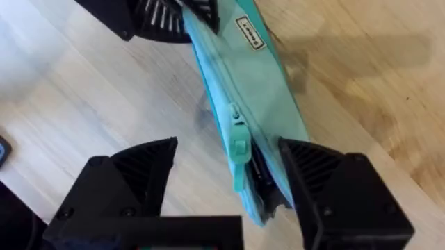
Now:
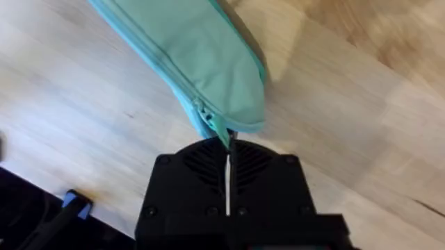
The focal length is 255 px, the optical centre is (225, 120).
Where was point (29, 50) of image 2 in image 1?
[88, 78]
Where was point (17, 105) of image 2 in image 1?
[47, 122]
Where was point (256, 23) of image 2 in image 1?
[315, 118]
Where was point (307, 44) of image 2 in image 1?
[354, 148]
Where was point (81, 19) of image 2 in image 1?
[153, 68]
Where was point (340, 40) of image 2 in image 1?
[383, 152]
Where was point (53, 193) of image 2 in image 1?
[42, 218]
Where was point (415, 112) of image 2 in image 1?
[432, 229]
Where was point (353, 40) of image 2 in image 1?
[394, 155]
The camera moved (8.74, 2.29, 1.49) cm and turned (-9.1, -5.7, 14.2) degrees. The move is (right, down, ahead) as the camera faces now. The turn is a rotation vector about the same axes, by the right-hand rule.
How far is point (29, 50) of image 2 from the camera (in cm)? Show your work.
Match in image 1: (88, 78)
Lens distortion: small
Corrected for the turn = (88, 78) rotated by (9.1, 5.7, -14.2) degrees = (105, 70)
Parallax in x = 105 - 29 = 76 px
Pixels from centre = 105 - 225 = -120 px
Depth = (focal length * move right - pixels from centre * move ahead) / parallax = (255 * 8.74 - (-120) * 1.49) / 76 = (2228.7 - (-178.8)) / 76 = 2407.5 / 76 = 31.7 cm
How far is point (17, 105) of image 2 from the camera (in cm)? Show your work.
Match in image 1: (47, 122)
Lens distortion: small
Corrected for the turn = (47, 122) rotated by (9.1, 5.7, -14.2) degrees = (83, 121)
Parallax in x = 83 - 17 = 66 px
Pixels from centre = 83 - 225 = -142 px
Depth = (focal length * move right - pixels from centre * move ahead) / parallax = (255 * 8.74 - (-142) * 1.49) / 66 = (2228.7 - (-211.58)) / 66 = 2440.28 / 66 = 37.0 cm
